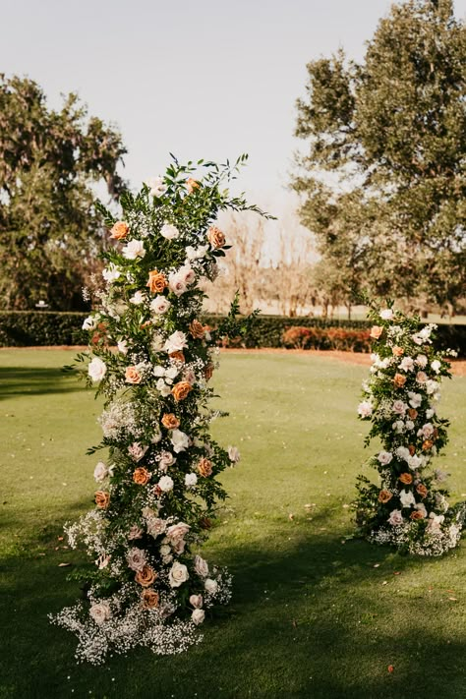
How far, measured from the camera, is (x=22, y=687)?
4004 millimetres

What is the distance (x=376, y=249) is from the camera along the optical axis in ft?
86.8

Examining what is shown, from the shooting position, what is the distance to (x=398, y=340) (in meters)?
6.55

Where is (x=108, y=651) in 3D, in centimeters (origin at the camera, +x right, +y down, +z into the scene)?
(-89, 216, 450)

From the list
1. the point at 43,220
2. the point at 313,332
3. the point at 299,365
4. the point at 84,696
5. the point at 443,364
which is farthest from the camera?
the point at 43,220

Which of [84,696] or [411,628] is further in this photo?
[411,628]

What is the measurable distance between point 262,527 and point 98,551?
110 inches

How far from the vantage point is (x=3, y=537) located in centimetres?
670

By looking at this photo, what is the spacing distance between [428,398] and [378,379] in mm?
540

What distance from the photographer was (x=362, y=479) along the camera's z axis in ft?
22.7

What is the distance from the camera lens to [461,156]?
82.2ft

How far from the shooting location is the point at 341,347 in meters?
31.5

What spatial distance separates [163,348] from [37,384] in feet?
50.7

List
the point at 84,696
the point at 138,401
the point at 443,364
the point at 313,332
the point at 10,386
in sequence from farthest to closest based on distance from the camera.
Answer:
the point at 313,332 > the point at 10,386 > the point at 443,364 > the point at 138,401 > the point at 84,696

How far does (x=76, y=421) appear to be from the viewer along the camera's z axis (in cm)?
1356

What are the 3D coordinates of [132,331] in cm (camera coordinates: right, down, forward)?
(-73, -13, 455)

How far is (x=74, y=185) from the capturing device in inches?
1598

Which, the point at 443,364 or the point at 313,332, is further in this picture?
the point at 313,332

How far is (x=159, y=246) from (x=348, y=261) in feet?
77.8

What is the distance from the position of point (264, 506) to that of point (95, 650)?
12.3 ft

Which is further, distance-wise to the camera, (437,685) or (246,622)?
(246,622)

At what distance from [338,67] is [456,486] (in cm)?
2481

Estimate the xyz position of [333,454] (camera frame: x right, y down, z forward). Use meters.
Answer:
(1.73, 1.81, 10.82)
